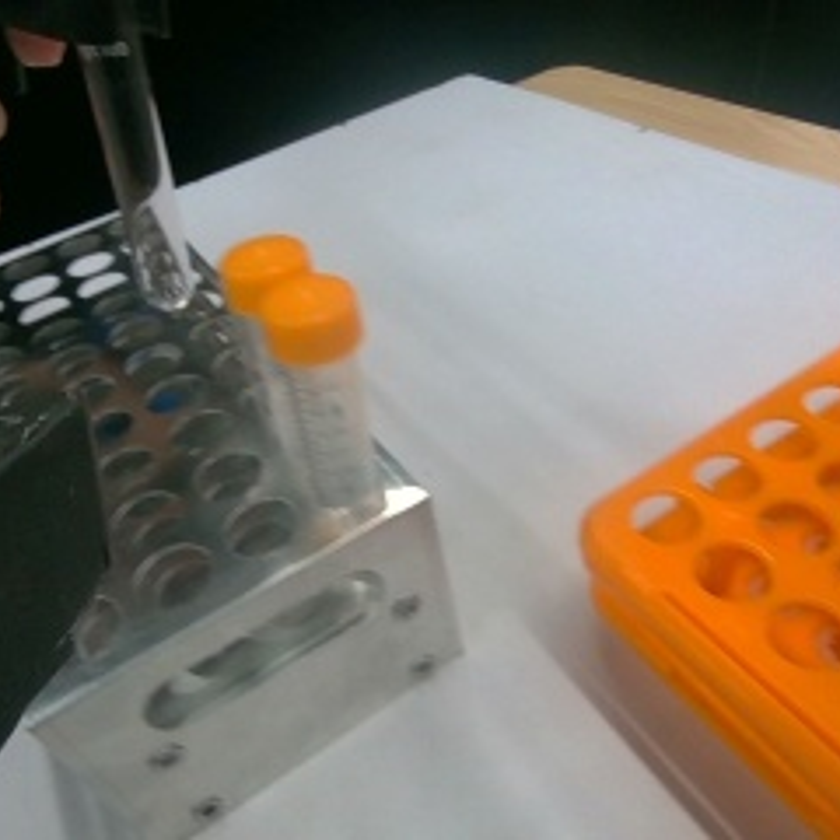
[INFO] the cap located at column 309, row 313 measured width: 2 cm
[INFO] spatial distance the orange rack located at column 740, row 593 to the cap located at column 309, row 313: 12 cm
